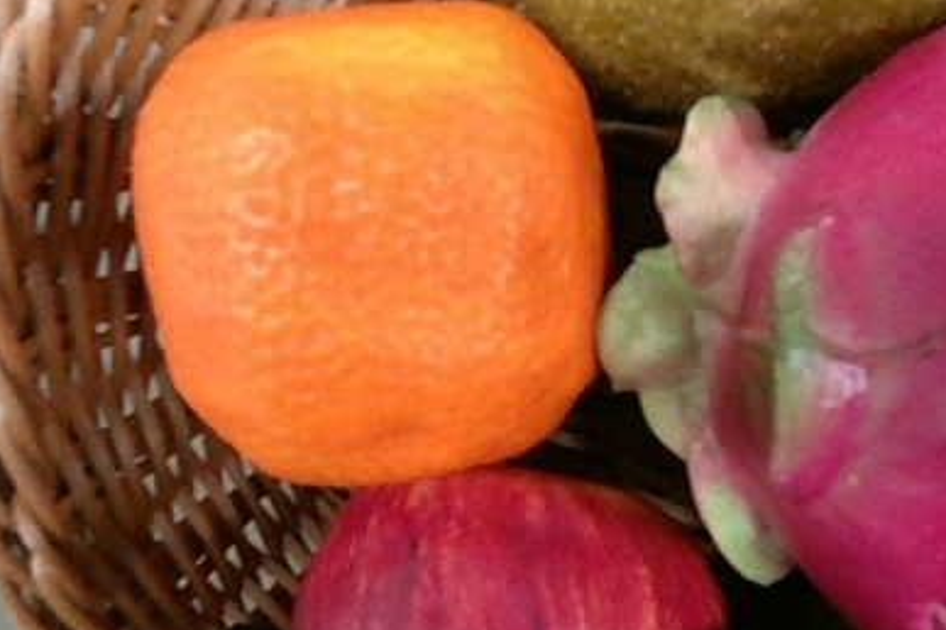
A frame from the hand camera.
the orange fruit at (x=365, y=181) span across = 6.2 centimetres.
